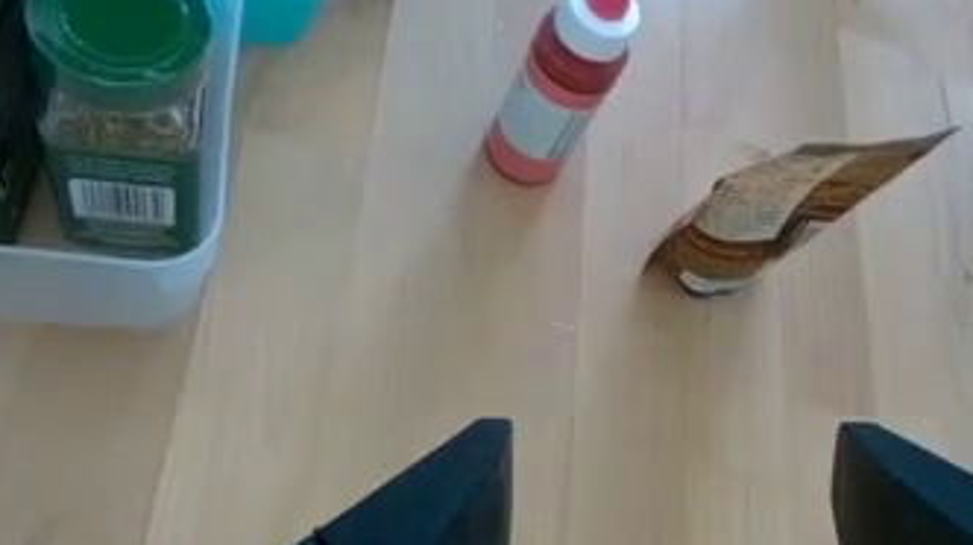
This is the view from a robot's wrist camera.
Query: Trimming a strip off just one side edge, which side, right or left, would you crop to cut out the small bottle at pixel (584,36) but keep the brown packet at pixel (786,197)?
Result: left
Query: If this photo were flipped vertically, which side of the small bottle at pixel (584,36) would the brown packet at pixel (786,197) appear on, right or left?
Result: right
Query: A curtain is raised over the photo from its bottom edge. Which of the brown packet at pixel (786,197) or the small bottle at pixel (584,36) gets covered first?
Result: the brown packet
